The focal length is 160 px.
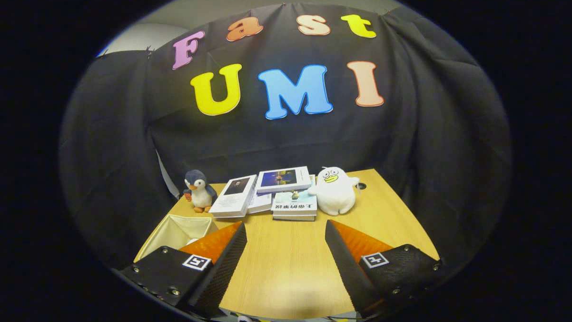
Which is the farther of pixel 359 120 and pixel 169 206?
pixel 169 206

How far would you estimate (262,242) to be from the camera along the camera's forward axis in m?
0.471

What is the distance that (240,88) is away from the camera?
0.741 metres

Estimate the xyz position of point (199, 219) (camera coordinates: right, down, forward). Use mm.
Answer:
(-259, 198, 383)

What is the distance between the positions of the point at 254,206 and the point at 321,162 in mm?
502

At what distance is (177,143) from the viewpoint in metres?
0.898

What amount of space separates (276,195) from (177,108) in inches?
35.18

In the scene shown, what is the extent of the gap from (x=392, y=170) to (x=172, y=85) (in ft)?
5.120

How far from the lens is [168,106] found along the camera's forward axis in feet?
2.564

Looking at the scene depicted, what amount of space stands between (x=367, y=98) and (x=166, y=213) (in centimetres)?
164.1

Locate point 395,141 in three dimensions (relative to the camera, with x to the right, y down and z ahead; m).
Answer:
(0.649, -0.138, 0.756)

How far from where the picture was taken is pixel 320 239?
1.456 ft

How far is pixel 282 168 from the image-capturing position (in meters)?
0.938

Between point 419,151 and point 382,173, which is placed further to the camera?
point 382,173

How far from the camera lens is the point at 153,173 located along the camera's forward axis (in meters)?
0.852

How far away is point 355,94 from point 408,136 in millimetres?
404

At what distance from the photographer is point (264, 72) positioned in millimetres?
694

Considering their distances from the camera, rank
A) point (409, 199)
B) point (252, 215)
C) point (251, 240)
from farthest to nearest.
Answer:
point (409, 199)
point (252, 215)
point (251, 240)

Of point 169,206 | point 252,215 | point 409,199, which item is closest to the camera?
point 252,215

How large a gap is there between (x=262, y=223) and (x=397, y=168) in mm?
834

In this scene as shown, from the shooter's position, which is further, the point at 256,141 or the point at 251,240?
the point at 256,141

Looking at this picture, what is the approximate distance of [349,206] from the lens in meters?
0.515

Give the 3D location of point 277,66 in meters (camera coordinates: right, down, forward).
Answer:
(-0.045, -0.567, 0.676)
